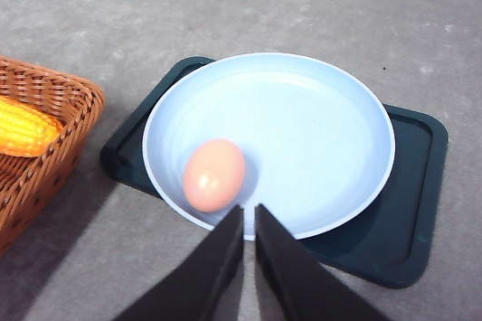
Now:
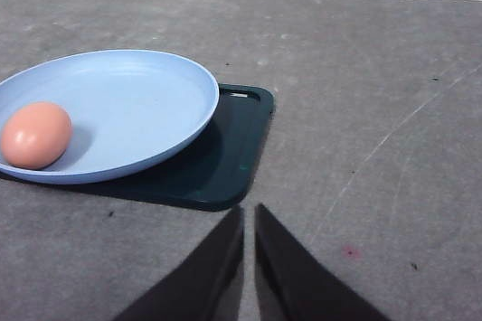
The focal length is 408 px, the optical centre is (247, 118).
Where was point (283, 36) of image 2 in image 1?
[448, 28]
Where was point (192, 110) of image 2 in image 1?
[357, 146]
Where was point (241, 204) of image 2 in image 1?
[420, 284]
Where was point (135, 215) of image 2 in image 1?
hidden
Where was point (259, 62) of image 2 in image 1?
[423, 70]
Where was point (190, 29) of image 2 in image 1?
[336, 8]
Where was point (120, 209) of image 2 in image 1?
hidden
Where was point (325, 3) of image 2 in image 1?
out of view
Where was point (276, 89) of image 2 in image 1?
[446, 116]
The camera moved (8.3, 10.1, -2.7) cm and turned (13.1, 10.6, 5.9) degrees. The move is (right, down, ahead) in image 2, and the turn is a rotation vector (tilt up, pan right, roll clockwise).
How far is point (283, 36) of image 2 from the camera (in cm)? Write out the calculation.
In image 1: (448, 28)
Lens distortion: small
With the camera's turn undone = (448, 28) rotated by (-13.1, -10.6, -5.9) degrees = (352, 111)
Parallax in y = 111 - 36 = 75 px
Pixels from centre = 111 - 118 = -7 px
Depth = (focal length * move down - pixels from centre * move ahead) / parallax = (408 * 10.1 - (-7) * (-2.7)) / 75 = (4120.8 - 18.9) / 75 = 4101.9 / 75 = 54.7 cm
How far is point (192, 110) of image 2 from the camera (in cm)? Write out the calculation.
In image 1: (357, 146)
Lens distortion: small
With the camera's turn undone = (357, 146) rotated by (-13.1, -10.6, -5.9) degrees = (289, 233)
Parallax in y = 233 - 110 = 123 px
Pixels from centre = 233 - 118 = 115 px
Depth = (focal length * move down - pixels from centre * move ahead) / parallax = (408 * 10.1 - 115 * (-2.7)) / 123 = (4120.8 - (-310.5)) / 123 = 4431.3 / 123 = 36.0 cm
